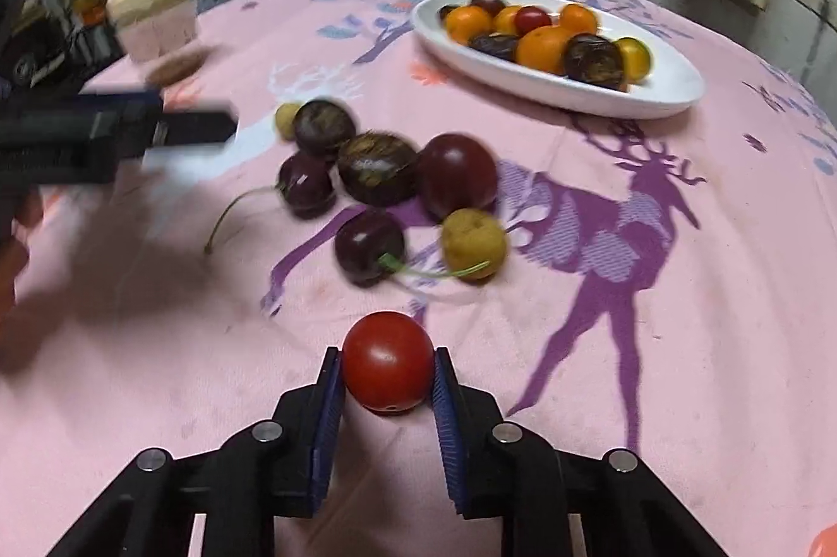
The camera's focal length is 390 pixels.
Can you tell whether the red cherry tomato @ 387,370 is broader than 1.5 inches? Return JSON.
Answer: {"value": false}
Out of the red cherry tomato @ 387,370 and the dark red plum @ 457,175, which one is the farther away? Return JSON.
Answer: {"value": "dark red plum"}
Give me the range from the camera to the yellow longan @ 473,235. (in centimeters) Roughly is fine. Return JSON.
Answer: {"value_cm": 14}
